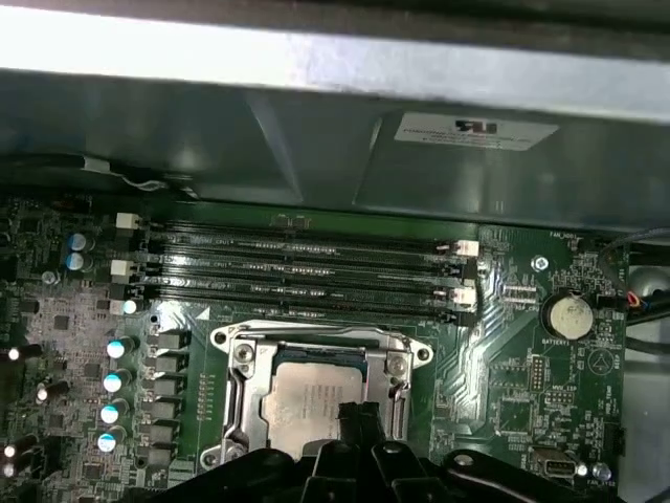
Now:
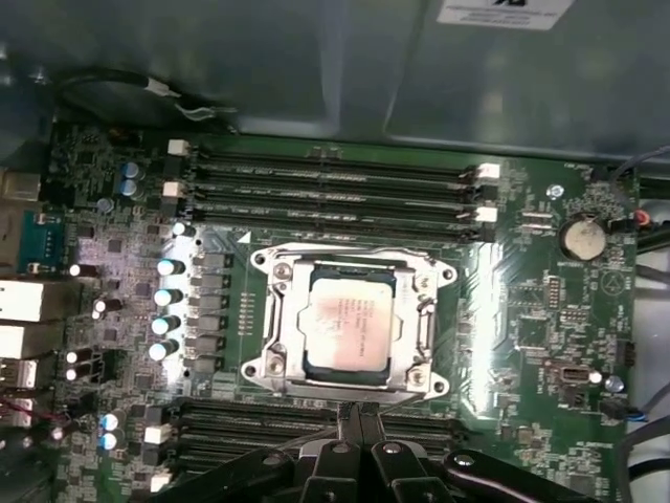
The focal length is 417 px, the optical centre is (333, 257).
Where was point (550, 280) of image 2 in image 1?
[533, 359]
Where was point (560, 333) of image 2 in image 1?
[544, 417]
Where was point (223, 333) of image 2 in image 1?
[180, 419]
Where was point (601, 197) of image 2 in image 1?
[589, 269]
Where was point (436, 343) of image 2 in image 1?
[410, 429]
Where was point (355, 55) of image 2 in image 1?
[307, 154]
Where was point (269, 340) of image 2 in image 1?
[229, 427]
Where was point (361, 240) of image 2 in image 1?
[330, 317]
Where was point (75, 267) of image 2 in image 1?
[14, 351]
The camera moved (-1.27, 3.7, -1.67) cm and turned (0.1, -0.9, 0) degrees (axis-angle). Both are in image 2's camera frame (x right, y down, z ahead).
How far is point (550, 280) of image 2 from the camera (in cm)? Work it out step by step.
Same point in image 1: (533, 359)
Lens distortion: small
Without the rotation = (533, 359) rotated by (-0.1, 0.9, 0) degrees = (541, 361)
Parallax in y = 361 − 280 = 81 px
Pixels from centre = 361 − 257 = 104 px
Depth = (focal length × move down − pixels from centre × move ahead) / parallax = (417 × 3.7 − 104 × (-1.67)) / 81 = (1542.9 − (-173.68)) / 81 = 1716.58 / 81 = 21.2 cm
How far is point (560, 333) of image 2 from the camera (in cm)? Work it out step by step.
Same point in image 1: (544, 417)
Lens distortion: small
Without the rotation = (544, 417) rotated by (-0.1, 0.9, 0) degrees = (552, 419)
Parallax in y = 419 − 333 = 86 px
Pixels from centre = 419 − 257 = 162 px
Depth = (focal length × move down − pixels from centre × move ahead) / parallax = (417 × 3.7 − 162 × (-1.67)) / 86 = (1542.9 − (-270.54)) / 86 = 1813.44 / 86 = 21.1 cm
